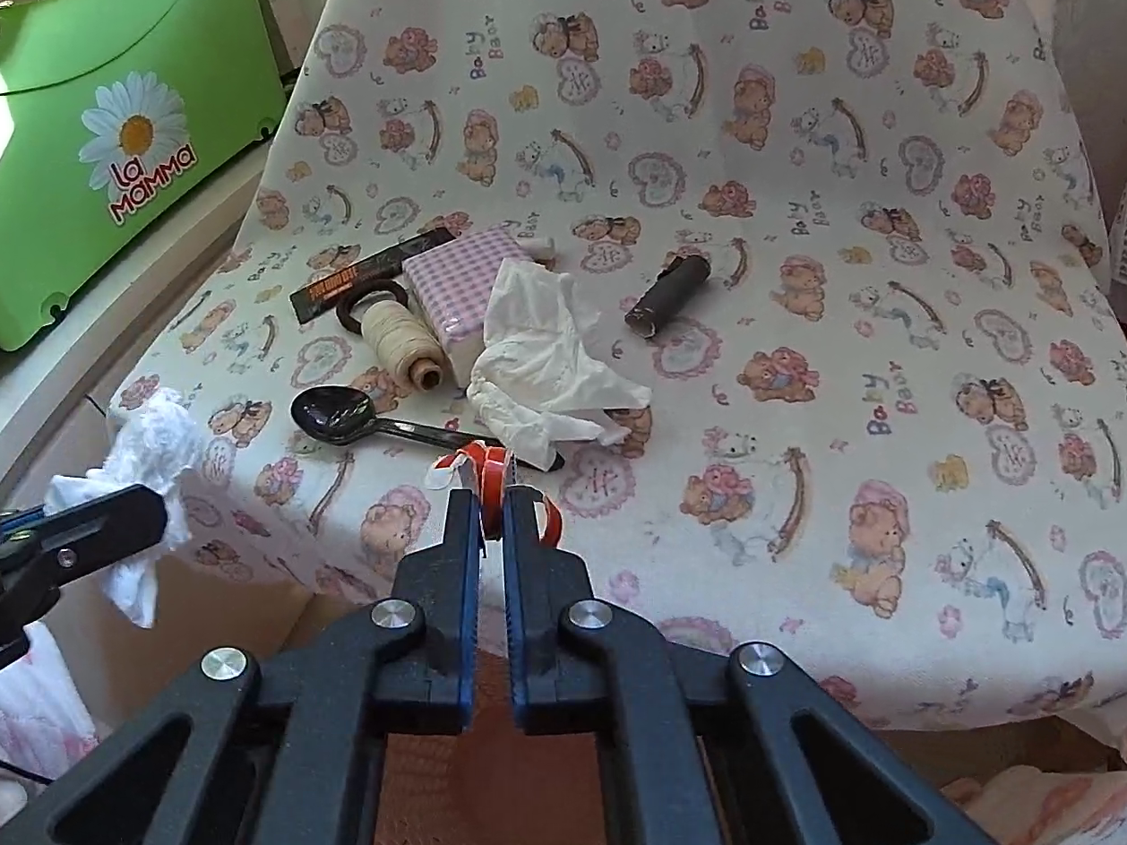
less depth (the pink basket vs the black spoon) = The black spoon
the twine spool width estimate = 2.5 centimetres
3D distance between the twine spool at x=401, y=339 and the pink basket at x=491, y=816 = 47.7 centimetres
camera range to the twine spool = 22.2 centimetres
